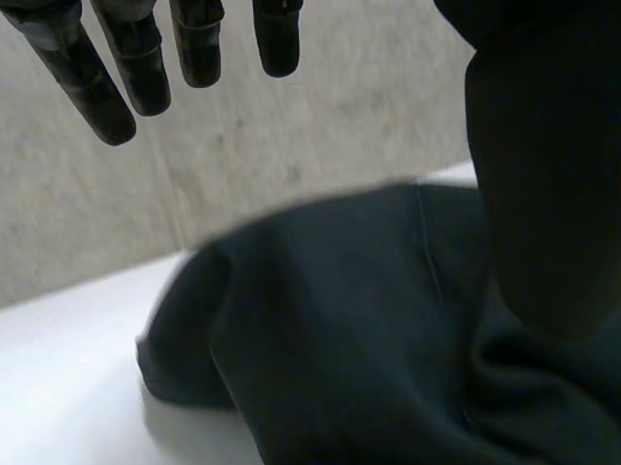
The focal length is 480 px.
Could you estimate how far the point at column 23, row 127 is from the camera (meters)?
Around 0.584 m.
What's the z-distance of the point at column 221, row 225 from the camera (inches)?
Around 29.1 in.
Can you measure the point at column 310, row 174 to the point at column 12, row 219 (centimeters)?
Around 44.0 cm.
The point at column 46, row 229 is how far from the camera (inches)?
Around 24.4 in.
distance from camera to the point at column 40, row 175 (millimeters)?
Around 602 mm.
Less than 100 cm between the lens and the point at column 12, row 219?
Yep.
